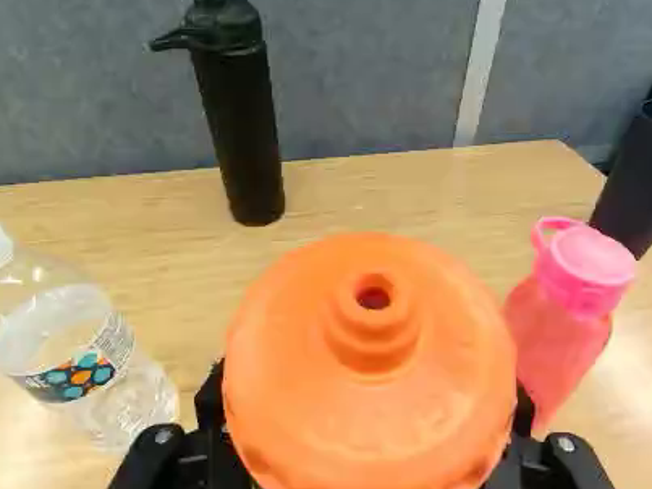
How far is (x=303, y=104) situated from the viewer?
0.62 metres

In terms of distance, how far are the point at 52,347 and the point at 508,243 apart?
0.46m

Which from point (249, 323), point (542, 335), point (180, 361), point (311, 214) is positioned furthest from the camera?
point (311, 214)

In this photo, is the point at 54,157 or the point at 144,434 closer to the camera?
the point at 144,434

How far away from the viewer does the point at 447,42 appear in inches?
23.04

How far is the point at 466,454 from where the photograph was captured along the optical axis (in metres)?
0.07

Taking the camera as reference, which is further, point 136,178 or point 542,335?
point 136,178

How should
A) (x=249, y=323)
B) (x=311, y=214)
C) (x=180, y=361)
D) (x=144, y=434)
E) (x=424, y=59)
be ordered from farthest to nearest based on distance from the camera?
(x=424, y=59) → (x=311, y=214) → (x=180, y=361) → (x=144, y=434) → (x=249, y=323)

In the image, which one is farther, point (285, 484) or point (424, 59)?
point (424, 59)

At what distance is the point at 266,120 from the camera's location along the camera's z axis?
44.1 centimetres

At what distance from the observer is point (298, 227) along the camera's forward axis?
1.667 ft

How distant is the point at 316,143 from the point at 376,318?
2.018 feet

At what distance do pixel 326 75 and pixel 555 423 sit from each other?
0.54 meters

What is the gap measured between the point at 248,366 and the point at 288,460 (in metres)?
0.02

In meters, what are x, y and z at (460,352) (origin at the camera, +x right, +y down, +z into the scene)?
(0.028, 0.023, 0.078)

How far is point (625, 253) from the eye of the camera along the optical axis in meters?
0.20

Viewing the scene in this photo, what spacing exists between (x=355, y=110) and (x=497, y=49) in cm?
24.5

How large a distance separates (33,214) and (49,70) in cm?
19.0

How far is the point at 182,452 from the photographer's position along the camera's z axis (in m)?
0.12

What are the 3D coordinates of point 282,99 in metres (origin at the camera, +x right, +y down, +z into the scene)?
(-0.065, -0.221, 0.607)

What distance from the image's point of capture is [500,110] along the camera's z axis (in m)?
0.67

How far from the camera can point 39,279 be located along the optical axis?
8.35 inches

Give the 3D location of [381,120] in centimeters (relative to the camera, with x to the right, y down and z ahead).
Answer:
(9.3, -20.8, 65.0)
